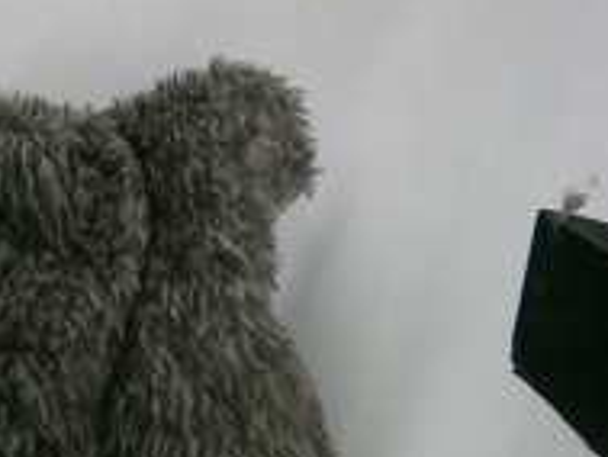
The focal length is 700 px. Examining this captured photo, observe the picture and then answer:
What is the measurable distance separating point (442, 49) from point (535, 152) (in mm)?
37

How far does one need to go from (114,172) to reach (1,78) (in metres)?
0.06

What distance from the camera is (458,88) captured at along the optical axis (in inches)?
7.89

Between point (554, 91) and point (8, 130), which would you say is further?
point (554, 91)

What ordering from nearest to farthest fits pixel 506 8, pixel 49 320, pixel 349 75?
pixel 49 320
pixel 349 75
pixel 506 8

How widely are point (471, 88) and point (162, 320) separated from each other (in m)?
0.12

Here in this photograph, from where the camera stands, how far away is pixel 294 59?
188 mm

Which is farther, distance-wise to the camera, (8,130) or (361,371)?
(361,371)

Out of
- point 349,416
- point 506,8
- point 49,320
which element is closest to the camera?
point 49,320

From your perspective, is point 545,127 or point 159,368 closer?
point 159,368

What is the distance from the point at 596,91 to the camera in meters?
0.21

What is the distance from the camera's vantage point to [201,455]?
101mm

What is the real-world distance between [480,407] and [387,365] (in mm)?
22

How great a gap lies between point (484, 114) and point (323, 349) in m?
0.08

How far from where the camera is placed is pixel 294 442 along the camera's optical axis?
0.358 ft

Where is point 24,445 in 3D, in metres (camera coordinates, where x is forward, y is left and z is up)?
(0.094, 0.039, -0.031)

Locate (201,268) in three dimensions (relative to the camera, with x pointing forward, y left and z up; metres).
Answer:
(0.114, 0.017, -0.007)

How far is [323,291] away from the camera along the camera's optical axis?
6.51 inches

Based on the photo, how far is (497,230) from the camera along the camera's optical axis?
186 mm

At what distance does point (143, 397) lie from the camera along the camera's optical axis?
0.346 ft

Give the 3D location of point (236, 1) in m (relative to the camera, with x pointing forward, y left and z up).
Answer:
(0.190, 0.019, 0.063)

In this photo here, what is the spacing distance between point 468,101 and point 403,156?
0.03m

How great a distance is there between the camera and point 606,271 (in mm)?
87
